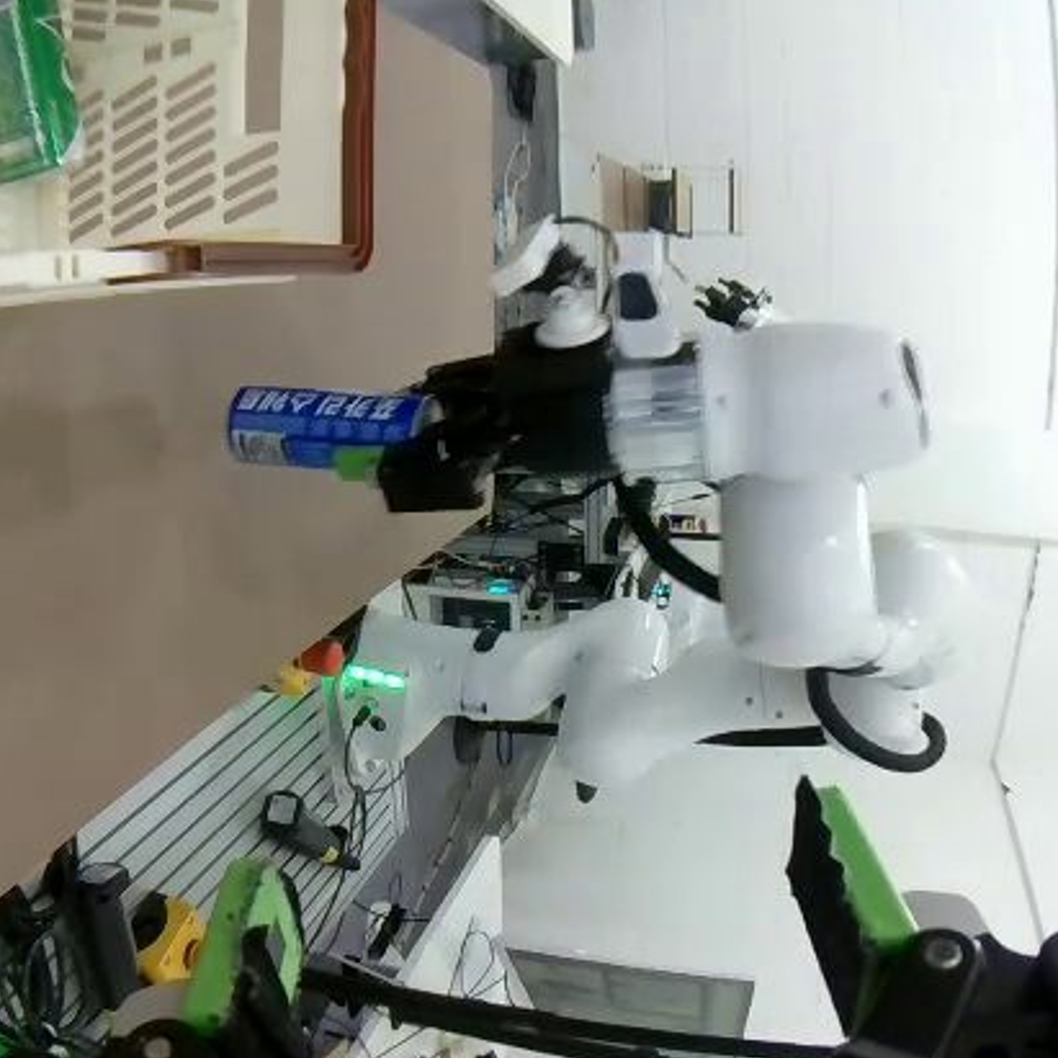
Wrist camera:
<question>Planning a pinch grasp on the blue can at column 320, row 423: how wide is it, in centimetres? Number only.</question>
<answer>5.1</answer>
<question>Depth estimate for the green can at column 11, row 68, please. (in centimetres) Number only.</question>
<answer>35.2</answer>
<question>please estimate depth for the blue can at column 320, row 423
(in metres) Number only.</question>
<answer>0.560</answer>
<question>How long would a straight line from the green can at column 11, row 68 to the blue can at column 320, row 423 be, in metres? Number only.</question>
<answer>0.282</answer>
